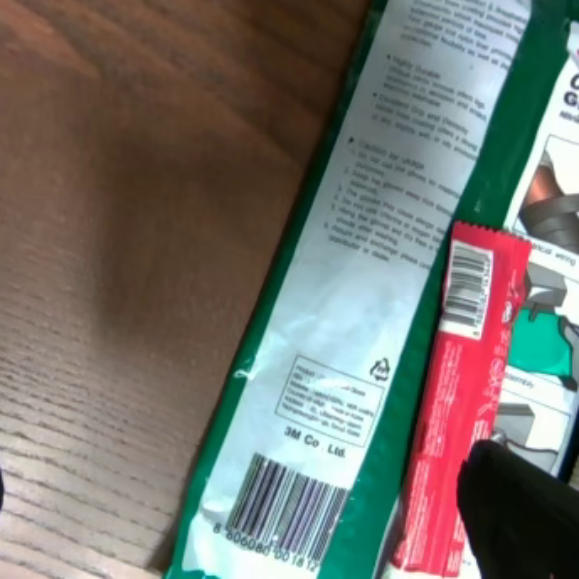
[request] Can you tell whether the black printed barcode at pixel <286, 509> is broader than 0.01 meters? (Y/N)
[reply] Y
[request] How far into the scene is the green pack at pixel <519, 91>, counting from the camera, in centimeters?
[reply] Maybe 20.0 centimeters.
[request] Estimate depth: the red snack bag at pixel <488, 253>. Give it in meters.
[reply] Close to 0.196 meters.
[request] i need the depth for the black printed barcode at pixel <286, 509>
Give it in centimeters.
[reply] Depth: 19.2 centimeters.
